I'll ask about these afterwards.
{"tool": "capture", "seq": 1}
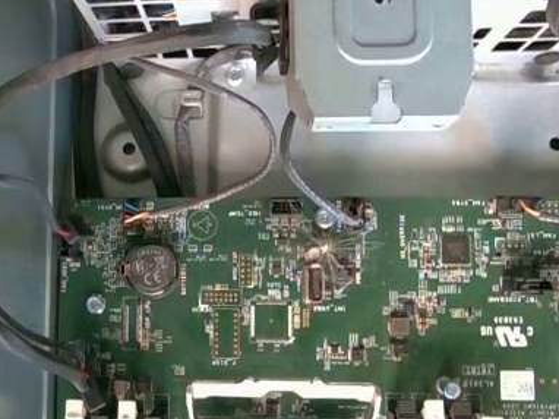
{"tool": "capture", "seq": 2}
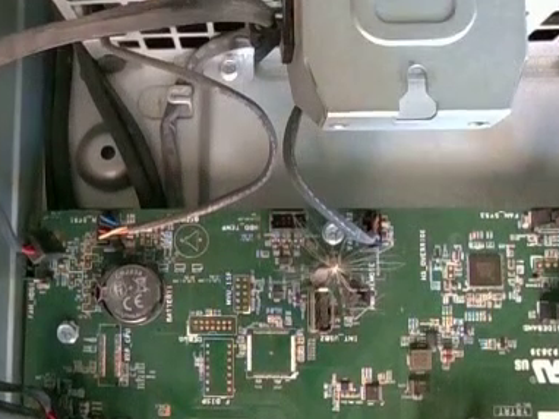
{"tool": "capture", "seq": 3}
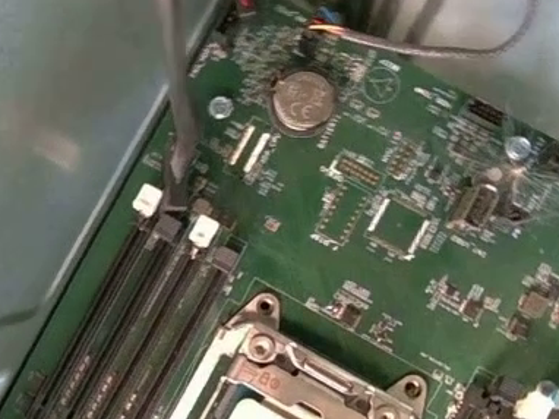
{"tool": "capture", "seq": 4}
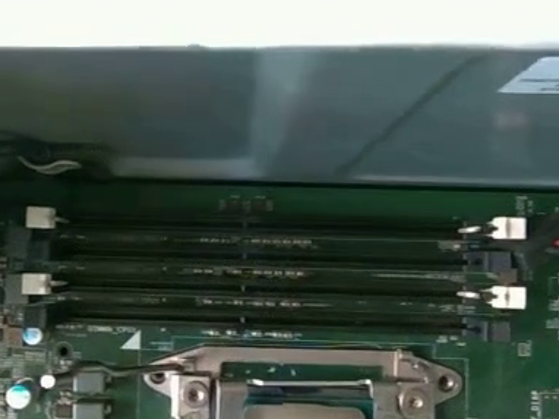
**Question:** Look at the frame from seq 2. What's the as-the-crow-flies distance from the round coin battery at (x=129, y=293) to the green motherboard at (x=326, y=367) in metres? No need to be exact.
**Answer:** 0.07 metres

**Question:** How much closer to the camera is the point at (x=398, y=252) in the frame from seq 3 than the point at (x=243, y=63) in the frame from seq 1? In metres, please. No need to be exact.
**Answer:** 0.06 metres

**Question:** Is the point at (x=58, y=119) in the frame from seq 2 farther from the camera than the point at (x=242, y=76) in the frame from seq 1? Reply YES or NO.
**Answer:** NO

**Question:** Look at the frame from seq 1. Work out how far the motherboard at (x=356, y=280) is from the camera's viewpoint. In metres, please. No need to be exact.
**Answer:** 0.24 metres

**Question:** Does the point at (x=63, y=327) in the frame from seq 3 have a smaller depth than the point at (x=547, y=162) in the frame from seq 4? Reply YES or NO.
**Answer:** NO

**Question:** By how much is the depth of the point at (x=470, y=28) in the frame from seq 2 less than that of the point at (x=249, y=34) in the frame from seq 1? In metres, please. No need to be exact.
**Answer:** 0.04 metres

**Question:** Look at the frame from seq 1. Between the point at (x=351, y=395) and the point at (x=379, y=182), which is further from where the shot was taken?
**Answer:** The point at (x=379, y=182)

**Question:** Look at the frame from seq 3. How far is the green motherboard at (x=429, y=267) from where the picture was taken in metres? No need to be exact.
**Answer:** 0.20 metres

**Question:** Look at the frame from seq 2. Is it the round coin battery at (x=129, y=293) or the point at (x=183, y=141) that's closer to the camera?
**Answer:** The round coin battery at (x=129, y=293)

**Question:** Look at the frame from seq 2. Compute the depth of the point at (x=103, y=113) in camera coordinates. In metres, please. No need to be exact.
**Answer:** 0.22 metres

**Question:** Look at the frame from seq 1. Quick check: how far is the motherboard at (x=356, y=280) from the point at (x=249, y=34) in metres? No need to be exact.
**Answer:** 0.11 metres

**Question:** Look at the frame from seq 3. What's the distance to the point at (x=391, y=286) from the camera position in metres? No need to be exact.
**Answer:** 0.20 metres

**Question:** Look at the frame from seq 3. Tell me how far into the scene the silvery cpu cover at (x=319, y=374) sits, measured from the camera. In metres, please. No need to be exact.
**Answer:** 0.19 metres

